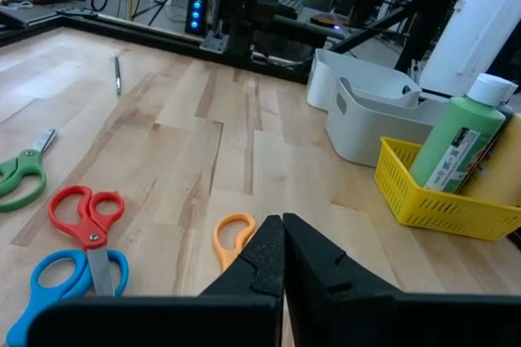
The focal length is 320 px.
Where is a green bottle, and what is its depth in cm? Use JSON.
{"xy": [466, 128], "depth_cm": 29.1}
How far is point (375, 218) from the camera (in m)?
0.350
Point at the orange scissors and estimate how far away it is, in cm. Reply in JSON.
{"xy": [225, 254], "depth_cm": 25.2}
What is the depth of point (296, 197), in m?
0.347
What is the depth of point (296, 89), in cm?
67.1
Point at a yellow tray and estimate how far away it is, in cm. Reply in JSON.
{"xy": [424, 208], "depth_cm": 33.0}
